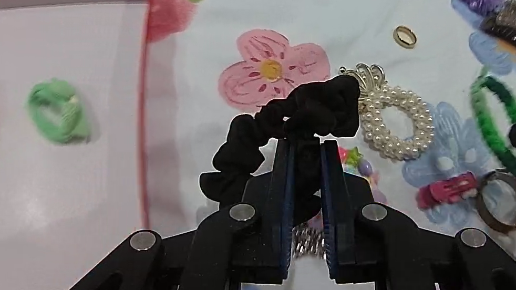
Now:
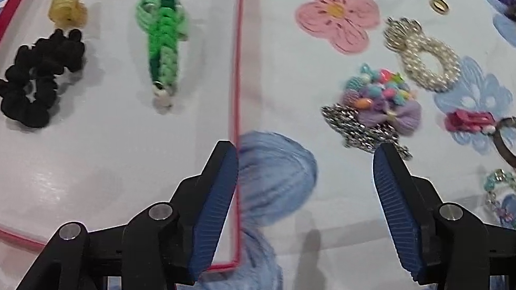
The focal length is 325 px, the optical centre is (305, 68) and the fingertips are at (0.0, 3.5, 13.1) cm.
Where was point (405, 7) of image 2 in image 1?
[363, 47]
